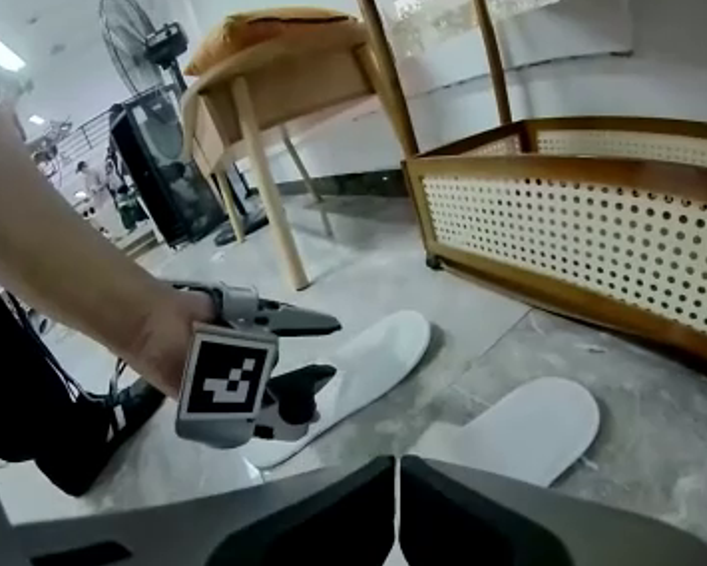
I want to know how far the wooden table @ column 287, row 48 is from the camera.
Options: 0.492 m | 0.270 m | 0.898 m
0.492 m
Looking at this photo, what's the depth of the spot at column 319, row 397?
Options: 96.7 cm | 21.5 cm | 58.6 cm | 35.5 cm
35.5 cm
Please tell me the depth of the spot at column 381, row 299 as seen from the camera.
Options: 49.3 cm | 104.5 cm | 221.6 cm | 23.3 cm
49.3 cm
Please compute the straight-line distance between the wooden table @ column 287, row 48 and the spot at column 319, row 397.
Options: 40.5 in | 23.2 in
23.2 in
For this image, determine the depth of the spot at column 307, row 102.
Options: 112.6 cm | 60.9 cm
60.9 cm
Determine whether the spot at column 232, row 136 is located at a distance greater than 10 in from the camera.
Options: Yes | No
Yes
